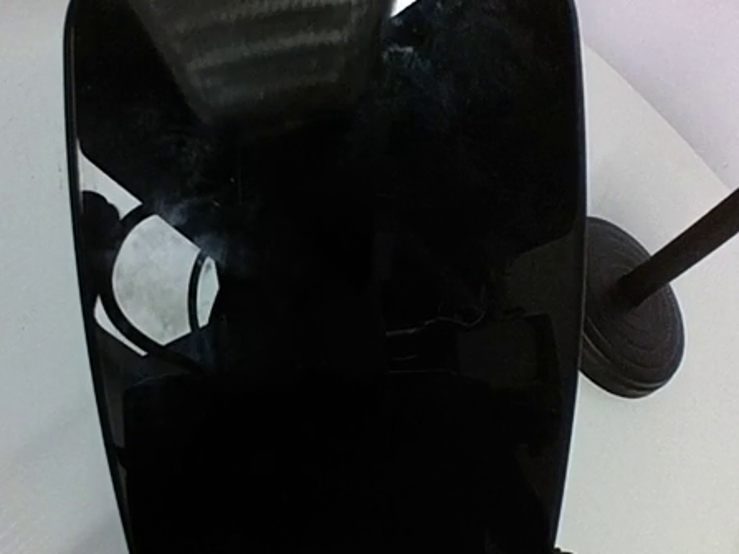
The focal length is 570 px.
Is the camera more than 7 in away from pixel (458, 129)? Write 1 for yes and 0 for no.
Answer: 0
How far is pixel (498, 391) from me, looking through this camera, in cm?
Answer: 8.0 cm
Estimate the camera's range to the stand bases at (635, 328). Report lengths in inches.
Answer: 11.6 in
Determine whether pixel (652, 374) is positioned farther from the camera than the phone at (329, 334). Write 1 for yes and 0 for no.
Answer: 1
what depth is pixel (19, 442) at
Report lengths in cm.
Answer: 16.3 cm
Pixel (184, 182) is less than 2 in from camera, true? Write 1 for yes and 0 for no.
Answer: 0
